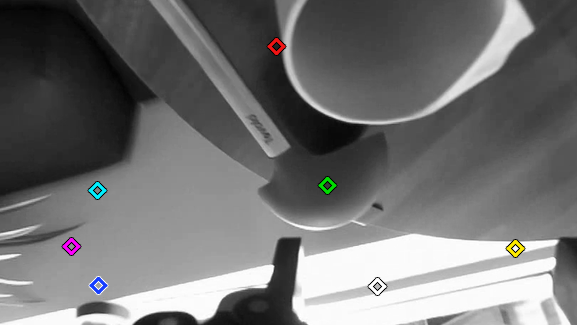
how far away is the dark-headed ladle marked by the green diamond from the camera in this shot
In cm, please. The camera is 30.6 cm from the dark-headed ladle marked by the green diamond.
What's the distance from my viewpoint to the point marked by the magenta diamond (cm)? It's roughly 100.4 cm from the lens.
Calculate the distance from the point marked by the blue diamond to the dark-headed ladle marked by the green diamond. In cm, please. That's roughly 76.5 cm.
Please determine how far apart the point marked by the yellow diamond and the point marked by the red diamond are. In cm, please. Just about 82.1 cm.
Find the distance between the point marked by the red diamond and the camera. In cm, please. That's 31.0 cm.
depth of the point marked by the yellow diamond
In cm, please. Estimated at 96.1 cm.
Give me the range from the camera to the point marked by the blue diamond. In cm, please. About 94.9 cm.
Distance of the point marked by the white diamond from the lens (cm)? That's 100.4 cm.
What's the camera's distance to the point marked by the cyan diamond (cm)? Its depth is about 106.4 cm.
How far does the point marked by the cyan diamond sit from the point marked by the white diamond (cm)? 58.3 cm or so.
